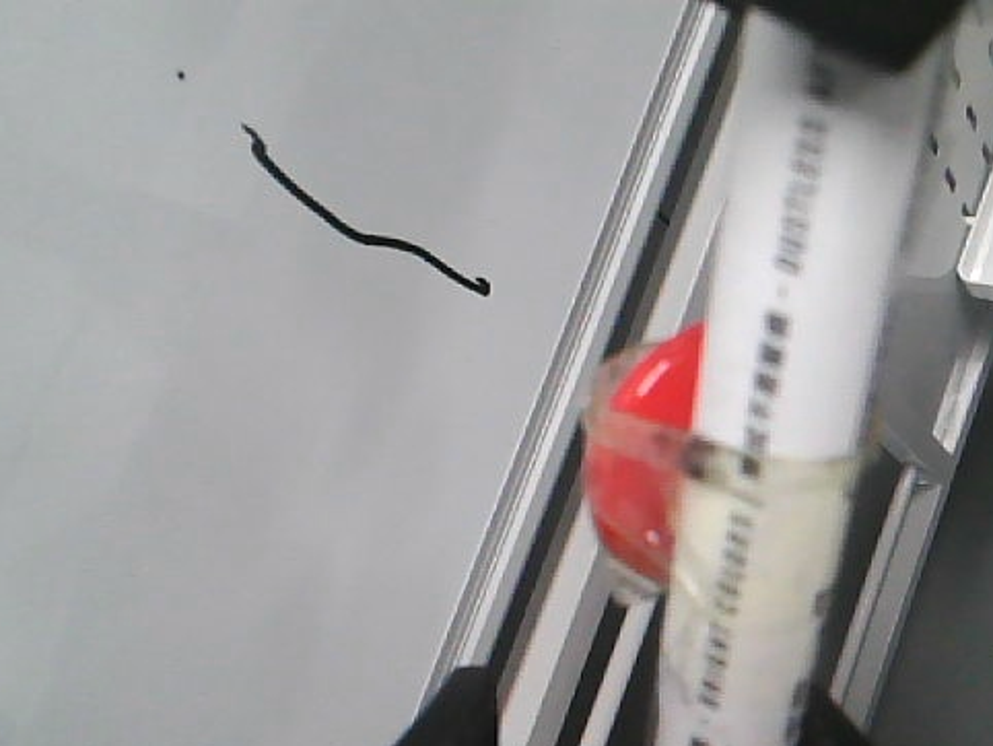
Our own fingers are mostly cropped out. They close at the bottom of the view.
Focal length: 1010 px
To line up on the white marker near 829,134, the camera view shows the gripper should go up.
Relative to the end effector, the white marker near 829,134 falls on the right.
